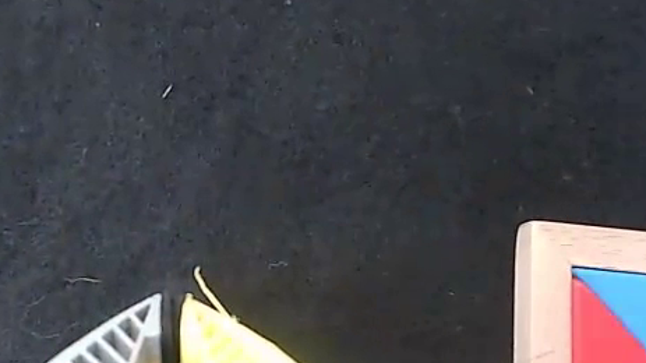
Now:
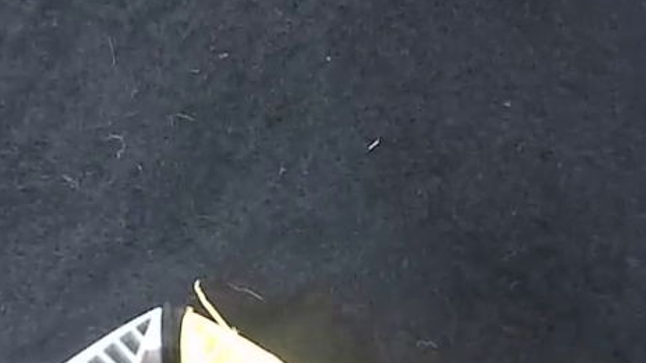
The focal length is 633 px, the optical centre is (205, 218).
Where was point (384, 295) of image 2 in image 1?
[224, 230]
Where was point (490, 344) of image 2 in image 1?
[344, 238]
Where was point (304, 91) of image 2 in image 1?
[85, 64]
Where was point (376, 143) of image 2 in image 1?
[171, 87]
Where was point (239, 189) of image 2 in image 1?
[51, 182]
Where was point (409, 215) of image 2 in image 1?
[225, 144]
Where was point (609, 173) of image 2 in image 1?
[412, 28]
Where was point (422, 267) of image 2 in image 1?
[253, 189]
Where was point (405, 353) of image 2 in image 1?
[262, 278]
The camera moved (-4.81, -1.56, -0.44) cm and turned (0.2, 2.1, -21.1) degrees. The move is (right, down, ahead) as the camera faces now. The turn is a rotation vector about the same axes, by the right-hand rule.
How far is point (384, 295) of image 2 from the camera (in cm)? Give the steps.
Same point in image 1: (224, 230)
Lens distortion: small
With the camera's turn undone = (224, 230) rotated by (-0.2, -2.1, 21.1) degrees = (195, 234)
Parallax in x = 195 - 384 = -189 px
Pixels from centre = 195 - 205 = -10 px
Depth = (focal length * move right - pixels from centre * move ahead) / parallax = (633 * (-4.81) - (-10) * (-0.44)) / (-189) = (-3044.73 - 4.4) / (-189) = -3049.13 / (-189) = 16.1 cm
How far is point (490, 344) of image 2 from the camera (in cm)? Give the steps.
Same point in image 1: (344, 238)
Lens distortion: small
With the camera's turn undone = (344, 238) rotated by (-0.2, -2.1, 21.1) degrees = (304, 284)
Parallax in x = 304 - 490 = -186 px
Pixels from centre = 304 - 205 = 99 px
Depth = (focal length * move right - pixels from centre * move ahead) / parallax = (633 * (-4.81) - 99 * (-0.44)) / (-186) = (-3044.73 - (-43.56)) / (-186) = -3001.17 / (-186) = 16.1 cm
